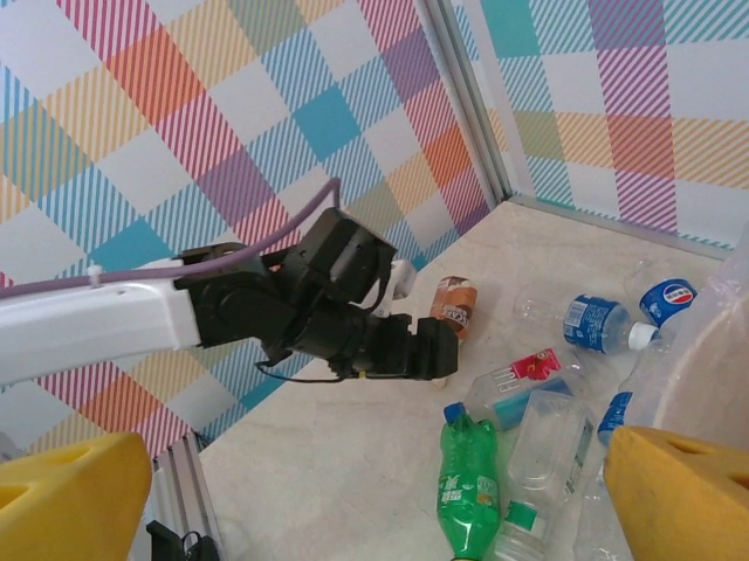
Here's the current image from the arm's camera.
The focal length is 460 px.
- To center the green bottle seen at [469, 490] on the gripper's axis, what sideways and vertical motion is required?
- Move the gripper 9.4 centimetres right and 30.2 centimetres down.
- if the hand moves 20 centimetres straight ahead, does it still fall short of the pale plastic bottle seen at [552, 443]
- yes
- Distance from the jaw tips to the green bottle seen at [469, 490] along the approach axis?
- Still 23.9 centimetres.
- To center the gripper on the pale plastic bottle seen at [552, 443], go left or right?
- Pretty sure it's right.
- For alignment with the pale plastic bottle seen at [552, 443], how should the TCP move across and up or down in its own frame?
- Move 17.4 centimetres right and 26.2 centimetres down.
